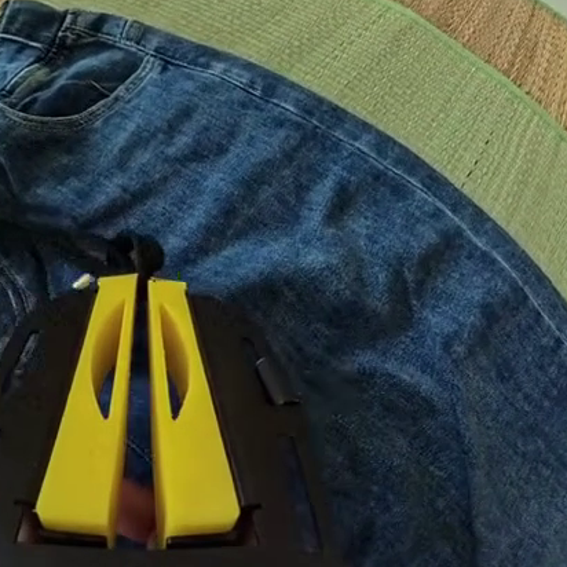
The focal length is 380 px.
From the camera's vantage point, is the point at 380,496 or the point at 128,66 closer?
the point at 380,496

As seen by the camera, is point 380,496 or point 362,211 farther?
point 362,211

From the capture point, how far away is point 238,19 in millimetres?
313

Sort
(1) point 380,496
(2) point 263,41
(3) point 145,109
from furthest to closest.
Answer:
(2) point 263,41
(3) point 145,109
(1) point 380,496

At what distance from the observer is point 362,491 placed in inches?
8.04

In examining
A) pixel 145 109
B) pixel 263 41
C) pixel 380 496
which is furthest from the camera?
pixel 263 41

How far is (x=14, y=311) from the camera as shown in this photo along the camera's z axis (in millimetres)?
188

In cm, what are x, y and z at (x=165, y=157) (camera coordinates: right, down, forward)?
(-7.5, -8.6, 24.5)

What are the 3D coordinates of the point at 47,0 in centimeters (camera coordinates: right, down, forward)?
(-22.1, -31.3, 29.6)

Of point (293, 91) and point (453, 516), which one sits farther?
point (293, 91)

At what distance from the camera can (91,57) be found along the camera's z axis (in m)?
0.261

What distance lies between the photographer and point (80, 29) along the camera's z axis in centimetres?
25.7

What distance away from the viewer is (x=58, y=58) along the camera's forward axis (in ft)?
0.834

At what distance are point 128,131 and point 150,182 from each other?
0.150 ft

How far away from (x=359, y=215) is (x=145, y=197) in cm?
14.1

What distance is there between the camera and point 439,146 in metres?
0.298

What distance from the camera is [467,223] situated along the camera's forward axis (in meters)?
0.271

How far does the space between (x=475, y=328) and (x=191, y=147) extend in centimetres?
22.1

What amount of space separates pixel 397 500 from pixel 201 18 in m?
0.400

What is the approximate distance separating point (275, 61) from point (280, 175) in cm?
12.1

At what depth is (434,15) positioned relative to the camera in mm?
364

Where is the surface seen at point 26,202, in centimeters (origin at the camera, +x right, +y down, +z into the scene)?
(-16.4, -5.6, 21.1)

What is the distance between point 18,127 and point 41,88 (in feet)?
0.167
